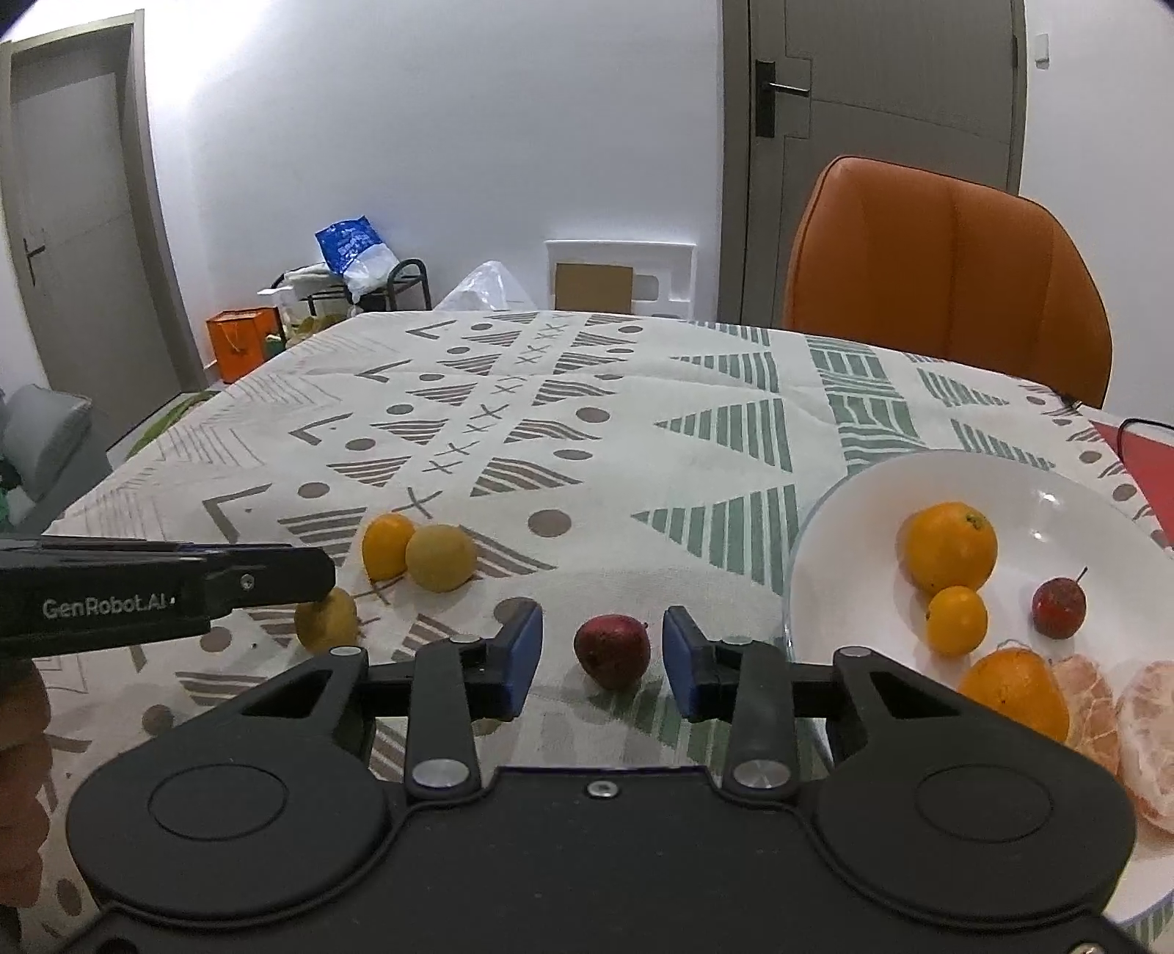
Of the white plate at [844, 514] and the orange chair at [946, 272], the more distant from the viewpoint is the orange chair.
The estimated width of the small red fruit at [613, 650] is 24 mm.
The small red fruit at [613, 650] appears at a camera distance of 167 mm.
